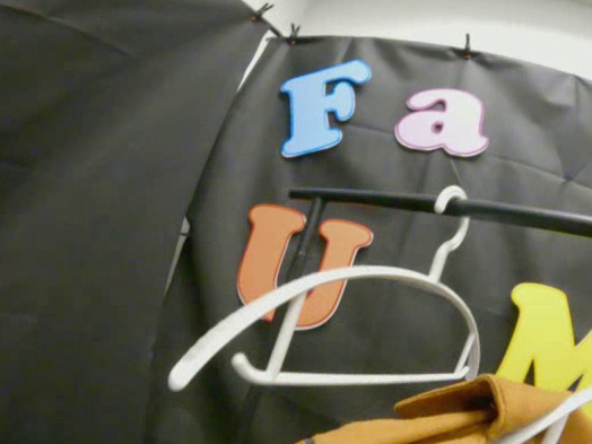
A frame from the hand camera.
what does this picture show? a white hanger hangs from a black rail in front of a black sheet with colorful letters on it, with some mustard-brown fabric at the bottom.
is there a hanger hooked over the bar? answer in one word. yes
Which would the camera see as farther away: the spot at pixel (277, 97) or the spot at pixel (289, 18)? the spot at pixel (289, 18)
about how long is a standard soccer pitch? a standard soccer pitch is about 105 meters long.
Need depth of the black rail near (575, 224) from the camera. ~0.196 m
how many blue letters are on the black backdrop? there is one blue letter.
